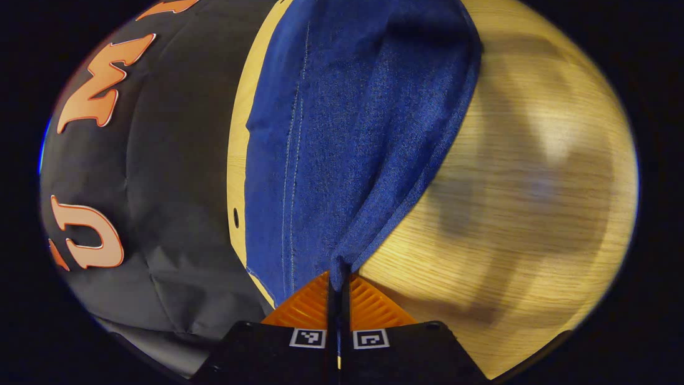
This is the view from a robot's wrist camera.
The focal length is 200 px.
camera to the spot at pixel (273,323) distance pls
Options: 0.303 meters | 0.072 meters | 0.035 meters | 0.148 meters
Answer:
0.072 meters
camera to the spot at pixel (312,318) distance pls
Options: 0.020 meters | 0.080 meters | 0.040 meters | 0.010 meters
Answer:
0.080 meters
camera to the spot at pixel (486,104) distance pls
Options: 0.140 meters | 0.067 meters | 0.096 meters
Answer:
0.067 meters
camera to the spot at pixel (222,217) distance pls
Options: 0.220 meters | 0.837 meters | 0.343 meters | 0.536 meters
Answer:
0.536 meters
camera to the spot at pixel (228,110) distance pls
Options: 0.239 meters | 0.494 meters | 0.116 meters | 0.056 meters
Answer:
0.494 meters
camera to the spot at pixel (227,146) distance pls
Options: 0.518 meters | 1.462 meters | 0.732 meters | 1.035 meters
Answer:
0.518 meters
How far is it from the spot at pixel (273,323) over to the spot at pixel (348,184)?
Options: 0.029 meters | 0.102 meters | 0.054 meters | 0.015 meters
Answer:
0.102 meters
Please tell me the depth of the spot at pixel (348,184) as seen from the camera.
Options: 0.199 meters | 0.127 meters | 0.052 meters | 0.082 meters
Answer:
0.127 meters
